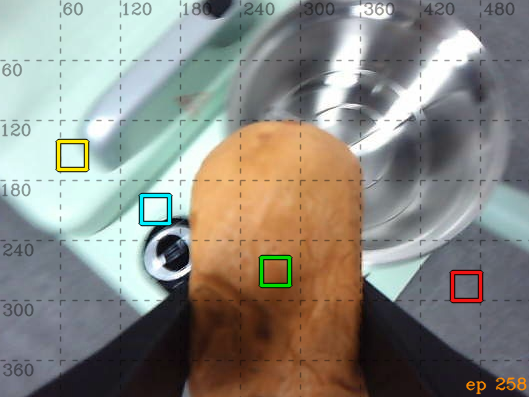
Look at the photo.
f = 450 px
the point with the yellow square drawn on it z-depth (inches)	11.3
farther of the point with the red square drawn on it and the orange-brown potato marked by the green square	point with the red square drawn on it
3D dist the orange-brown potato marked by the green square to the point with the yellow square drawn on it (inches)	8.9
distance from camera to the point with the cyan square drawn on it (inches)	12.5
